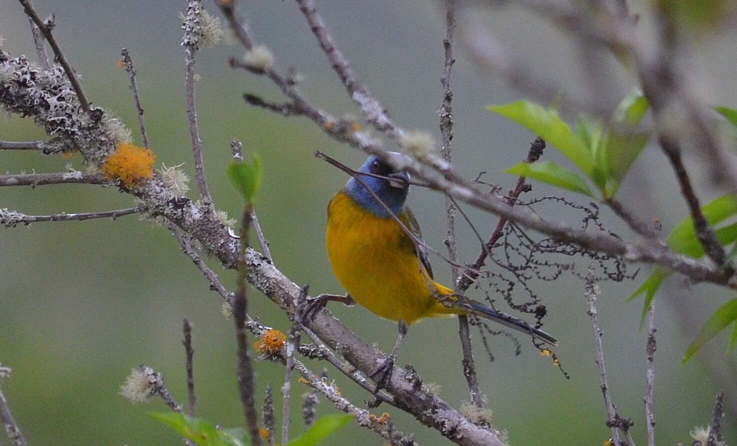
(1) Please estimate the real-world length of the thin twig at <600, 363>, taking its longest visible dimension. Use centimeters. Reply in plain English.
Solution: Approximately 9.1 centimeters.
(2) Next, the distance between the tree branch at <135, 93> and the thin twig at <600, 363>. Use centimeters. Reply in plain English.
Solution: Looks like 28.6 centimeters.
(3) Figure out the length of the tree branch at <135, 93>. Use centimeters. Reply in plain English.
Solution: My estimate is 5.8 centimeters.
